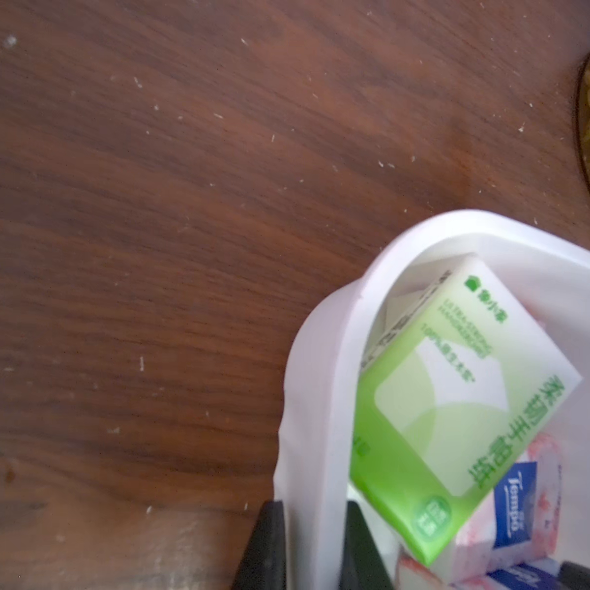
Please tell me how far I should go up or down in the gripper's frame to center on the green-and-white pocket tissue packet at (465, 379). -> The gripper's vertical error to the green-and-white pocket tissue packet at (465, 379), expressed in its own frame, is 3.0 centimeters up.
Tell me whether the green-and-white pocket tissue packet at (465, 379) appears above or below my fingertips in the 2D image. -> The green-and-white pocket tissue packet at (465, 379) appears above the fingertips in the 2D image.
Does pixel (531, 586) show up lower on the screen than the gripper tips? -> Yes.
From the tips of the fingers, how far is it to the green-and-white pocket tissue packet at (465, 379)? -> Distance from the claw tips to the green-and-white pocket tissue packet at (465, 379) is estimated at 5.4 centimeters.
